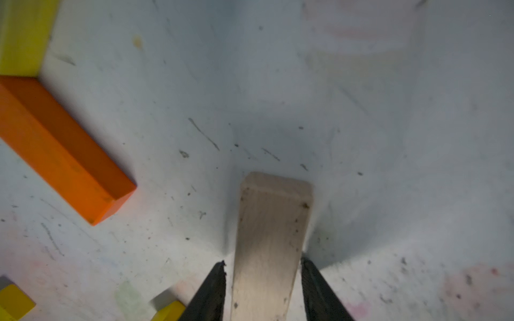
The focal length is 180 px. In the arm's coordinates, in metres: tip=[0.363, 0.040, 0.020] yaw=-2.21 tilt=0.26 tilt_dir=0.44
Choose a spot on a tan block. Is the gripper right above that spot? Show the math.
Tan block: at (271, 236)
Where the gripper would land: (260, 269)
Offset right in the picture ≈ 0.006 m
Offset up in the picture ≈ 0.028 m
Picture right, in the arm's axes = (cos(yaw), sin(yaw)) = (cos(-2.21), sin(-2.21)) = (-0.597, -0.803)
Picture up, in the arm's axes = (-sin(yaw), cos(yaw)) = (0.803, -0.597)
Move = offset right · picture right + offset up · picture up = 0.006 · (-0.597, -0.803) + 0.028 · (0.803, -0.597) = (0.019, -0.022) m
New position = tip + move = (0.363, 0.040) + (0.019, -0.022) = (0.382, 0.018) m
Length of the move = √(0.019² + (-0.022)²) = 0.029 m
Lined up (within 0.02 m)? 0.029 ≥ 0.02, so no
